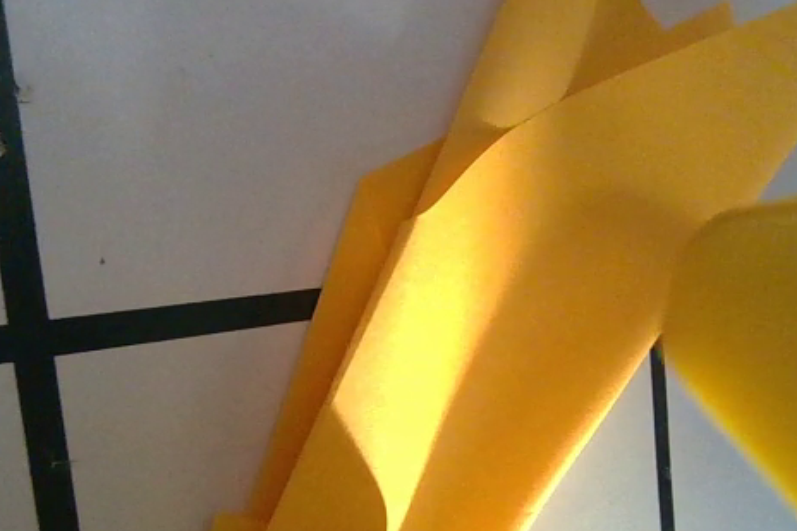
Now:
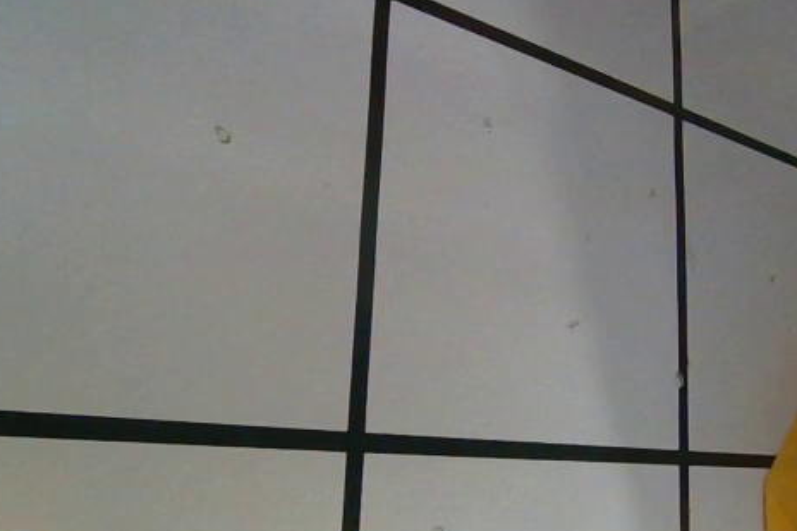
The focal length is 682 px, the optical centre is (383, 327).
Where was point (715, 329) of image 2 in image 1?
out of view
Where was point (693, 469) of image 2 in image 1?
[72, 363]
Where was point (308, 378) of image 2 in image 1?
out of view
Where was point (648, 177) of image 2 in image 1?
out of view
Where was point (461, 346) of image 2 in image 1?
out of view
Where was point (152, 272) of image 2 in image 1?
out of view
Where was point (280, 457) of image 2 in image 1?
out of view
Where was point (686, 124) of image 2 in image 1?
out of view
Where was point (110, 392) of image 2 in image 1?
out of view
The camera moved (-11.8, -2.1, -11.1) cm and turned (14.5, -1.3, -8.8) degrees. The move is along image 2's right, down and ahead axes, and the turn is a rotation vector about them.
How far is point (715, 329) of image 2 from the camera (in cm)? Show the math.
Same point in image 1: out of view, so can't triangulate
Depth ≈ 19.6 cm
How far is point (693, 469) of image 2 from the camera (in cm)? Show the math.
Same point in image 1: (72, 363)
Lens distortion: small
Without the rotation = (72, 363) rotated by (-14.5, 1.3, 8.8) degrees = (64, 491)
Parallax in x = 64 - 693 = -629 px
Pixels from centre = 64 - 383 = -319 px
Depth = (focal length · move right - pixels from centre · move ahead) / parallax = (682 · (-11.8) - (-319) · (-11.1)) / (-629) = (-8047.6 - 3540.9) / (-629) = -11588.5 / (-629) = 18.4 cm
